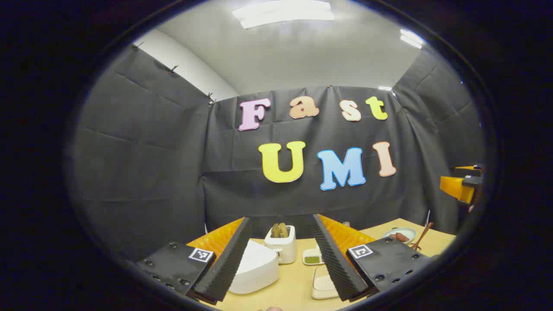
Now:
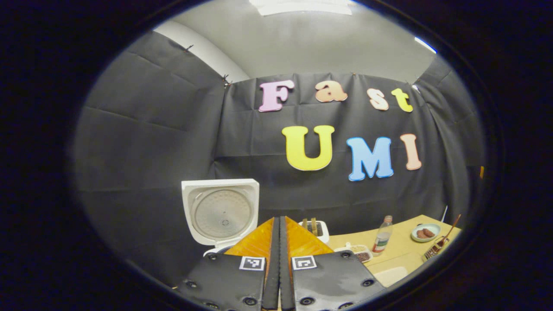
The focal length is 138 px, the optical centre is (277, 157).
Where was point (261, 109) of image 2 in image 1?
[240, 128]
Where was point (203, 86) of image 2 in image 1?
[189, 106]
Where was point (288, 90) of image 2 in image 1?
[265, 108]
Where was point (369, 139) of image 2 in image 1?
[340, 151]
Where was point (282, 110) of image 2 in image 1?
[259, 129]
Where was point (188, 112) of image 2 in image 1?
[176, 133]
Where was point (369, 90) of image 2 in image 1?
[342, 102]
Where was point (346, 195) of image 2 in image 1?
[319, 202]
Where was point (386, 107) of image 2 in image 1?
[358, 117]
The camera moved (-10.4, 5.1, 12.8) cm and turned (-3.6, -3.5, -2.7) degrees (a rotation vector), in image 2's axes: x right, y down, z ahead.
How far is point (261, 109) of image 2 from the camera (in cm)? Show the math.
In image 1: (240, 128)
Lens distortion: too large to triangulate
Depth by eye: about 103.2 cm
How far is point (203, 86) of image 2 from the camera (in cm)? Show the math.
In image 1: (189, 106)
Lens distortion: too large to triangulate
Depth by eye: about 88.9 cm
